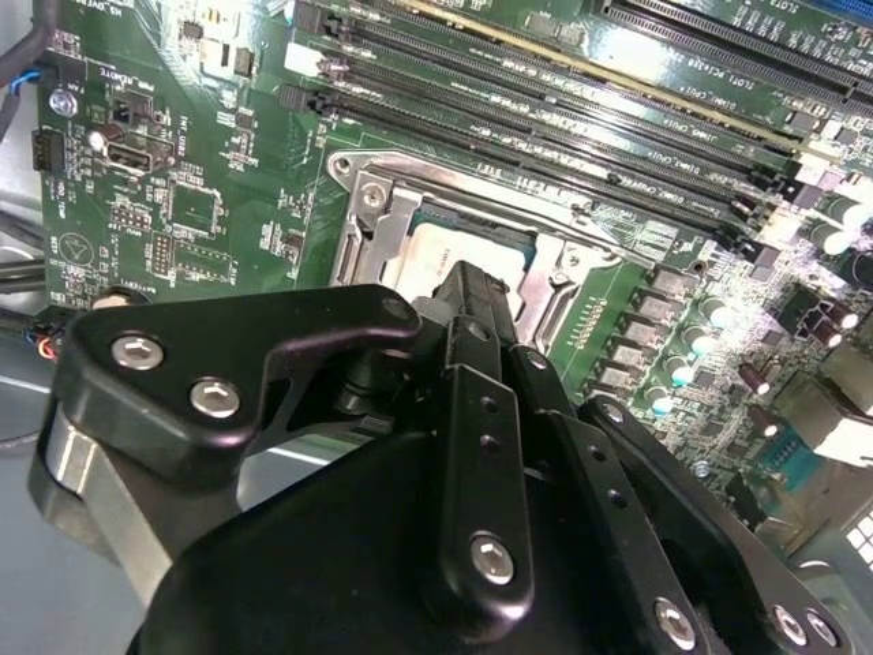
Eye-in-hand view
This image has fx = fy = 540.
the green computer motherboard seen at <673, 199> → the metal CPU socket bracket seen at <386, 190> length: 9 cm
